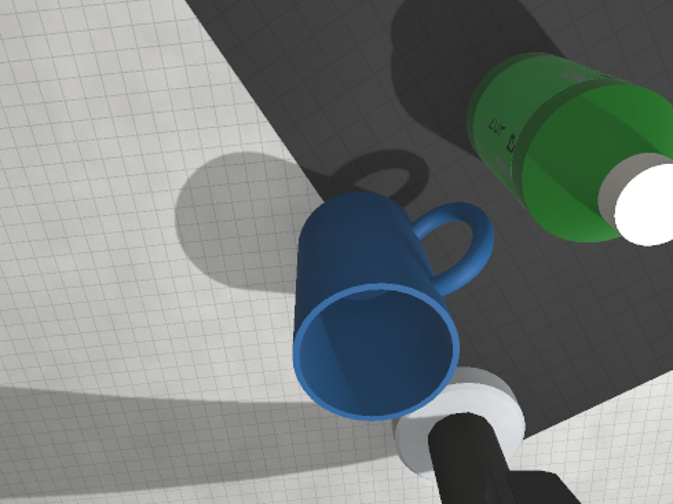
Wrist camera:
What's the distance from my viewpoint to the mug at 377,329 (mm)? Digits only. 333
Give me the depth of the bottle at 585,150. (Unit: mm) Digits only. 215
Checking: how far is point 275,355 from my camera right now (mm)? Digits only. 388
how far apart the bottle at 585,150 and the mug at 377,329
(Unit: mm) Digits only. 159
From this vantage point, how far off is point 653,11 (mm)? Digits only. 299
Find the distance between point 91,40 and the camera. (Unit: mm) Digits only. 297
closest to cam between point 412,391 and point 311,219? point 412,391
